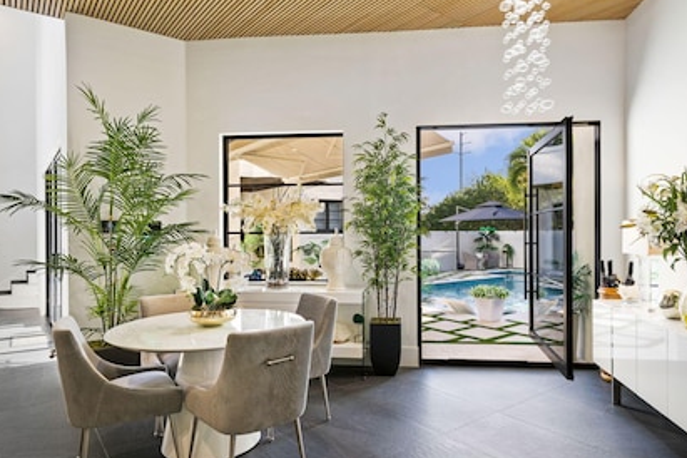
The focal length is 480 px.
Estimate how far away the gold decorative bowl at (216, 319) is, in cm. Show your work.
Endpoints: (190, 319), (235, 316)
Real size ≈ 26.5 cm
Size in the image = √((235 − 190)² + (319 − 316)²) = 45 px
Depth = focal length × real size ÷ size in the image = 480 × 26.5 ÷ 45 = 282.7 cm
